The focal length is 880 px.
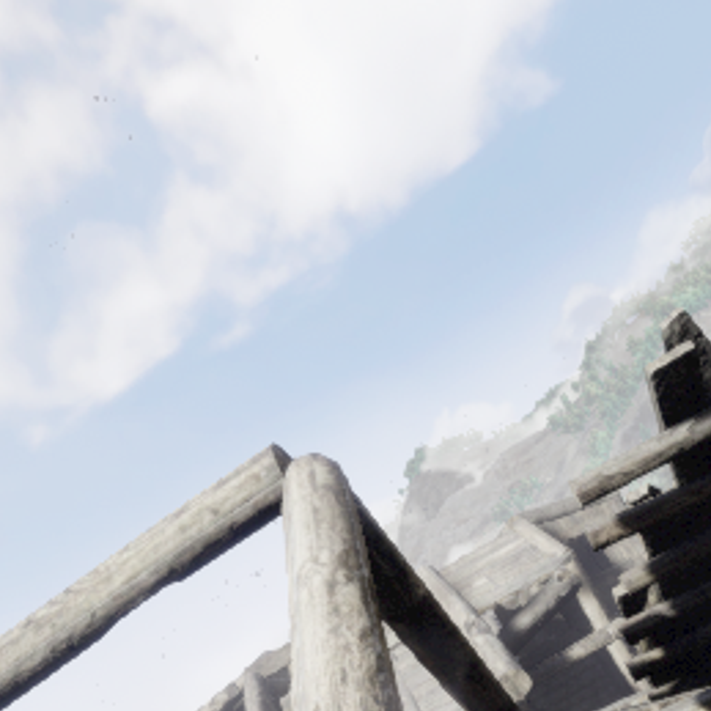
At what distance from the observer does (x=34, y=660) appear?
244 inches

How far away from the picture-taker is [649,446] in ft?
21.7

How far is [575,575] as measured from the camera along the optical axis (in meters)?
17.0

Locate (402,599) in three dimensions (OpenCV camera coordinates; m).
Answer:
(0.38, 1.98, 6.75)

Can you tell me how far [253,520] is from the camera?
6016 mm

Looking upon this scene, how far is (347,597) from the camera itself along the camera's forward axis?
13.5 feet

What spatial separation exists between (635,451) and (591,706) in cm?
1368

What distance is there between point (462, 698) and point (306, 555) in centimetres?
409

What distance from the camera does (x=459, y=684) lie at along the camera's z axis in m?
7.63

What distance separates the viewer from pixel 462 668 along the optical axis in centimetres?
751

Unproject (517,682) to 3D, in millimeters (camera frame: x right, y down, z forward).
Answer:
(2652, 5361, 13404)

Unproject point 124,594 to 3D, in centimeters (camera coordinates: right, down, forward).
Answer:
(-163, 174, 610)

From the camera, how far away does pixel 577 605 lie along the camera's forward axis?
1876 centimetres

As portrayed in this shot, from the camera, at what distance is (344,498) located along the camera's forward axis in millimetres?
5459
